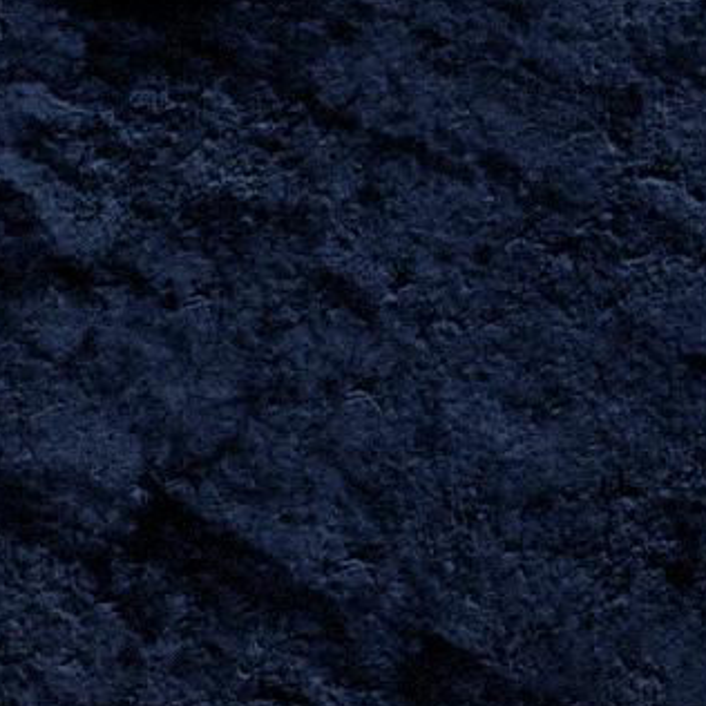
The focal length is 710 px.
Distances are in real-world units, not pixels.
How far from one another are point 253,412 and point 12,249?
53 centimetres

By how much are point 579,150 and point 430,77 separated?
0.98 feet

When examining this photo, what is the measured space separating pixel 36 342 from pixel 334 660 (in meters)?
0.76

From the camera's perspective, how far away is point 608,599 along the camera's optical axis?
122cm

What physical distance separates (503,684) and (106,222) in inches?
41.7

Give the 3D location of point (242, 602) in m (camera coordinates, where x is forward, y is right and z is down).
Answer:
(1.20, -0.19, 0.43)

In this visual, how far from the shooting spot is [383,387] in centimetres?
126

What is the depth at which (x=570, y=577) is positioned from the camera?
1.23 metres

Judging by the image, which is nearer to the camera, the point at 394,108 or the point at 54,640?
the point at 54,640

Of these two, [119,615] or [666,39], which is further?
[666,39]

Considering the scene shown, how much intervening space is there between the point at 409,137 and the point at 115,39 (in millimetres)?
575

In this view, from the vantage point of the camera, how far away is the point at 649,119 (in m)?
1.34

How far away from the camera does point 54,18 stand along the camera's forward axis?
1.32m

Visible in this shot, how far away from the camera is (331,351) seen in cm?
126

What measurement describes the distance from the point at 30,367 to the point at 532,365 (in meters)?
0.89

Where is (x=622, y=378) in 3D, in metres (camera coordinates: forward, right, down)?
(1.27, 0.46, 0.05)

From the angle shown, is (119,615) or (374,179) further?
(374,179)

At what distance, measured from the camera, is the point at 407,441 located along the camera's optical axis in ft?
4.08

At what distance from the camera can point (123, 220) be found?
4.19 ft

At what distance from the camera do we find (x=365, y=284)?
4.19 feet

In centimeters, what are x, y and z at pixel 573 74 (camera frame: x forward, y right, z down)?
(134, 39, -50)
